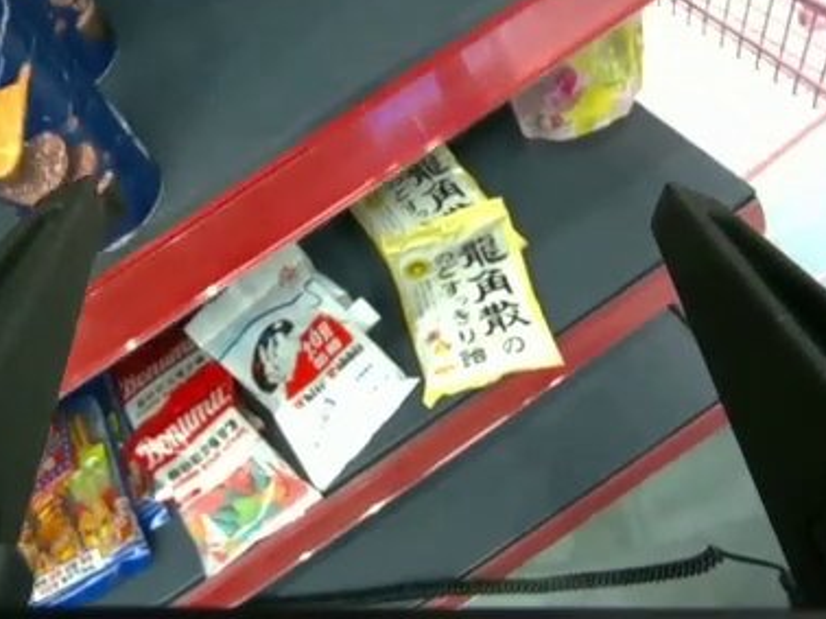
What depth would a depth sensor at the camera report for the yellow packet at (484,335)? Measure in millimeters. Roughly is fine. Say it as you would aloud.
Six hundred eighty-one millimetres.
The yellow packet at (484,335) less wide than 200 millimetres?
Yep.
